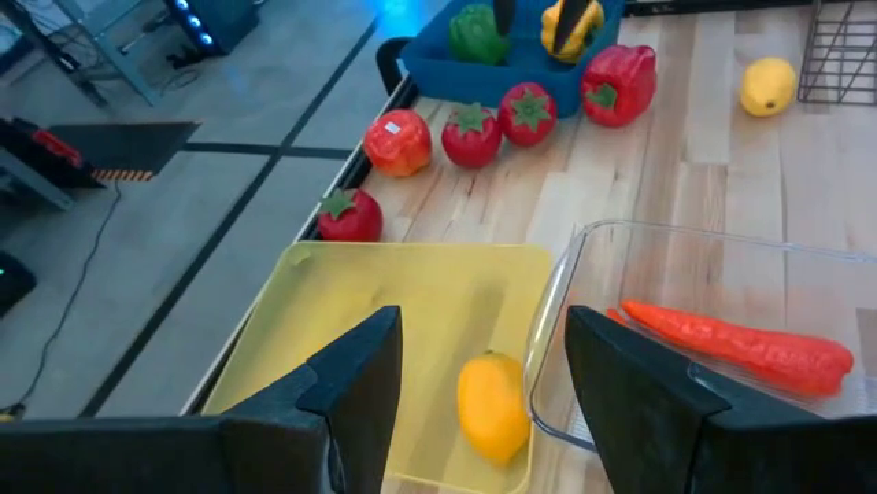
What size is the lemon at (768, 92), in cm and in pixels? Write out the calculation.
Physical size ≈ 5.8 cm
Opposite edges: (768, 58), (768, 115)
Apparent size = 115 − 58 = 57 px
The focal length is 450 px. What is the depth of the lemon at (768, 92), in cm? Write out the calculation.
Depth = focal length × physical size / apparent size = 450 × 5.8 / 57 = 45.8 cm
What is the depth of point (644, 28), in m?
0.612
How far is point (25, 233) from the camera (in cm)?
232.8
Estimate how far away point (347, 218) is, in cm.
44.9
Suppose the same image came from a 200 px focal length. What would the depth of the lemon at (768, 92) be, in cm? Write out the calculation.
Depth = focal length × physical size / apparent size = 200 × 5.8 / 57 = 20.4 cm
